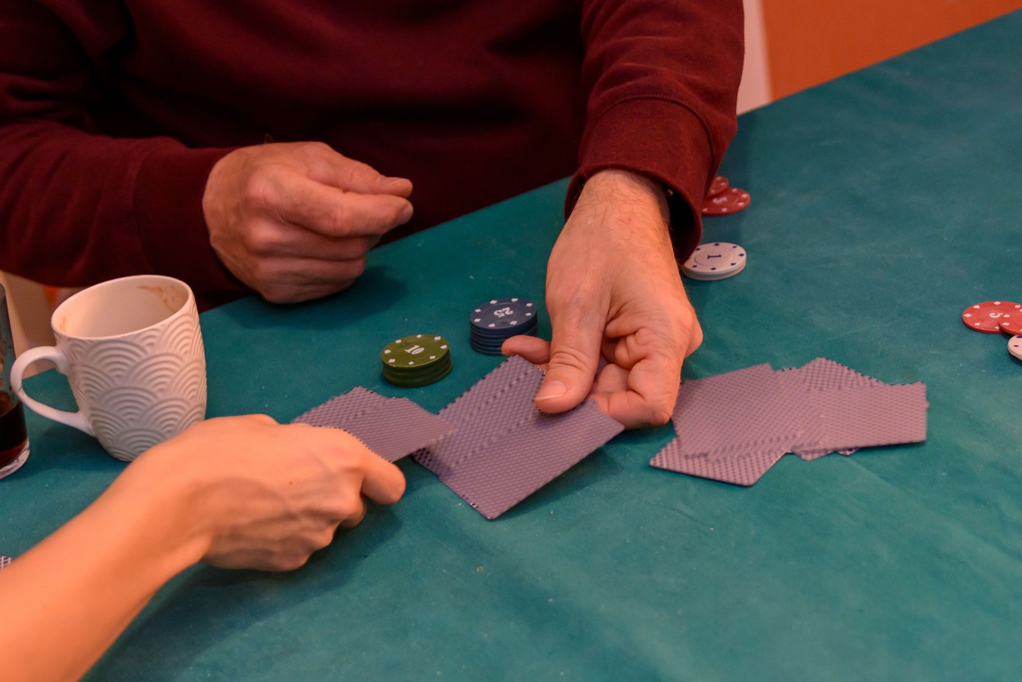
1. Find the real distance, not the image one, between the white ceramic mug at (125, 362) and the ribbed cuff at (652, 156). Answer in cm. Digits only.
31.6
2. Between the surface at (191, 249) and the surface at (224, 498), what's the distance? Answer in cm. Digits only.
31.3
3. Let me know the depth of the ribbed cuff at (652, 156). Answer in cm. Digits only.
95.3
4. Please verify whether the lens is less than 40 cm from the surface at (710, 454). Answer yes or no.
No
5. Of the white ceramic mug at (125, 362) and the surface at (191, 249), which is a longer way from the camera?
surface at (191, 249)
